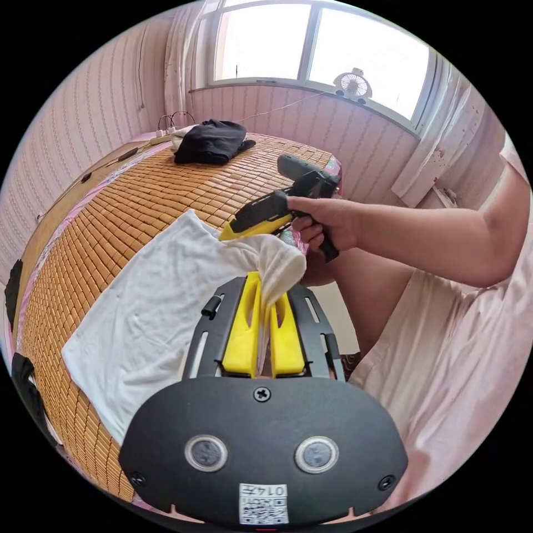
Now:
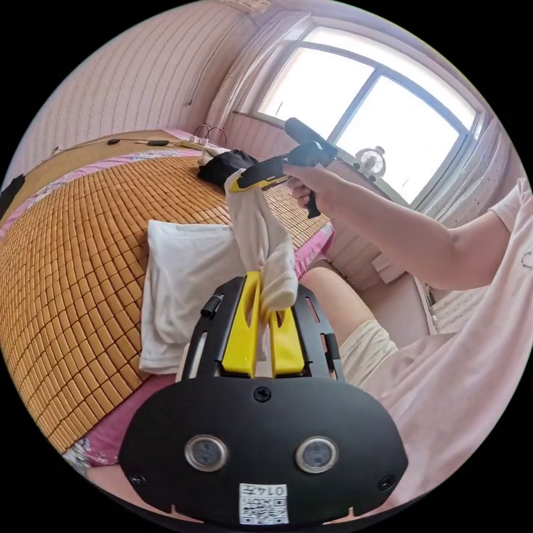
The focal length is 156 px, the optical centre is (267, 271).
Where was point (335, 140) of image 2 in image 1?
[307, 77]
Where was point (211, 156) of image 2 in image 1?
[181, 138]
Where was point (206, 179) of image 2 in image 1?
[185, 162]
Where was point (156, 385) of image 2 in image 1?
hidden
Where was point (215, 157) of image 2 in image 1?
[185, 137]
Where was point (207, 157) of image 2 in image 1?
[177, 140]
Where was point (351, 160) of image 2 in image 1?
[331, 89]
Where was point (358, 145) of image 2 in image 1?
[332, 73]
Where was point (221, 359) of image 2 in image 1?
on the gripper
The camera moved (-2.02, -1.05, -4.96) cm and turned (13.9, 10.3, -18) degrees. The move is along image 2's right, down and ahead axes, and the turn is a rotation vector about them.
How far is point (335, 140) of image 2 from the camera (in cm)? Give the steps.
Match in image 1: (307, 77)
Lens distortion: too large to triangulate
Estimated depth ≈ 112.1 cm
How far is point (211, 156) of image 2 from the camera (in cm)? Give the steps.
Match in image 1: (181, 138)
Lens distortion: too large to triangulate
Estimated depth ≈ 58.5 cm
